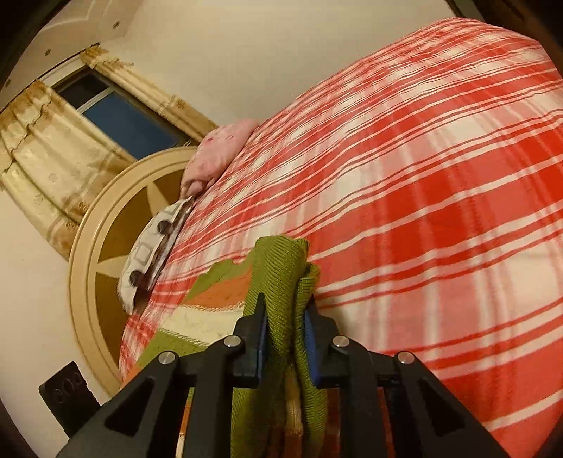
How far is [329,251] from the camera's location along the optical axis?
213 millimetres

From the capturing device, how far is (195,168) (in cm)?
104.6

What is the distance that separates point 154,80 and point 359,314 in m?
2.174

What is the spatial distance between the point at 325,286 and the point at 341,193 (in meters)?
0.116

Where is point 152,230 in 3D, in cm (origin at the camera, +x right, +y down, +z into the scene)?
(-60.3, -5.1, 86.1)

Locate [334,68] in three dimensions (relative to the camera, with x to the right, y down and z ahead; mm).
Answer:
(392, -1343, 1246)

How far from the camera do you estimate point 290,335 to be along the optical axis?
9.8cm

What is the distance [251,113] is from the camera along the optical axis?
1611 mm

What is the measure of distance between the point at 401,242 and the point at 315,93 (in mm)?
817

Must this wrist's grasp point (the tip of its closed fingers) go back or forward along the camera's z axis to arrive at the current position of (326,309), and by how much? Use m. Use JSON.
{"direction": "forward", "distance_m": 0.049}

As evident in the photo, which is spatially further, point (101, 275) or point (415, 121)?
point (101, 275)

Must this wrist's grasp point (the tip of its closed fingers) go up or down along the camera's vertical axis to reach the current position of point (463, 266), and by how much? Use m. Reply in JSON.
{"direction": "up", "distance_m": 0.020}

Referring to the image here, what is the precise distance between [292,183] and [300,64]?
156.6 centimetres

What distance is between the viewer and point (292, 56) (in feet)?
3.990

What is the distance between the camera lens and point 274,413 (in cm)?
8.3

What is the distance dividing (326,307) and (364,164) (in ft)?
0.573

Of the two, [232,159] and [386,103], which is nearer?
[386,103]

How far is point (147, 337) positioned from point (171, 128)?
5.203 ft

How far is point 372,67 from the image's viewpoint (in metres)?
0.477

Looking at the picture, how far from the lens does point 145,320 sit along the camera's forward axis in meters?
0.624

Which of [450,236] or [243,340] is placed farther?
[450,236]

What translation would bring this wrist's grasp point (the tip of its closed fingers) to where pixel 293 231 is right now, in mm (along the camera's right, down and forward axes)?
(12, -50, 157)

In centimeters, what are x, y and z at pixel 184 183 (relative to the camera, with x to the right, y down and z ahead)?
(-56.3, -33.4, 110.2)

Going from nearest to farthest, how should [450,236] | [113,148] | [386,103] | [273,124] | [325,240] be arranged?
[450,236], [325,240], [386,103], [273,124], [113,148]

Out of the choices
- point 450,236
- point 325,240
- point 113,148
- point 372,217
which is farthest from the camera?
point 113,148

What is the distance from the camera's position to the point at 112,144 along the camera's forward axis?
999 millimetres

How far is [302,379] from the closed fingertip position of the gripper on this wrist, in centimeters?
5.1
